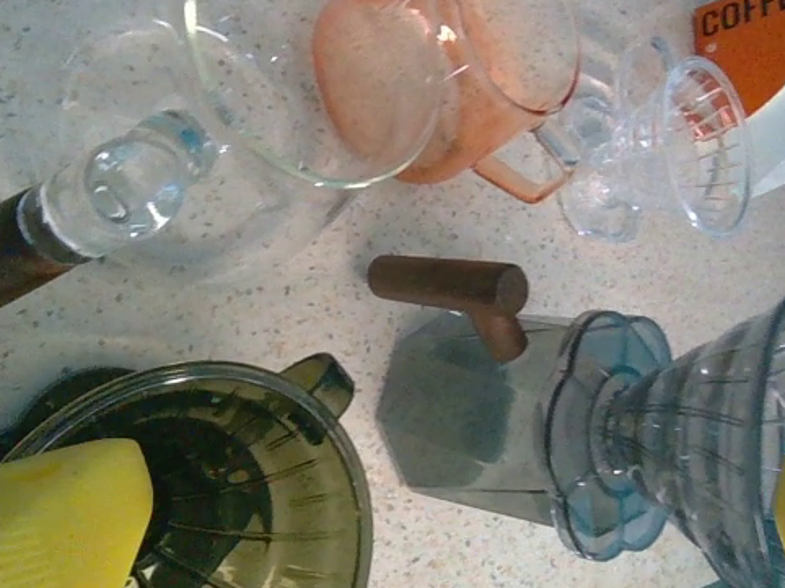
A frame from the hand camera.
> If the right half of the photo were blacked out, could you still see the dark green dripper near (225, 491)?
Yes.
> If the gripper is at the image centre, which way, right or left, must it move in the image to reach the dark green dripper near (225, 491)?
Left.
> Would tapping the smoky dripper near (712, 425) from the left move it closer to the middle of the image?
No.
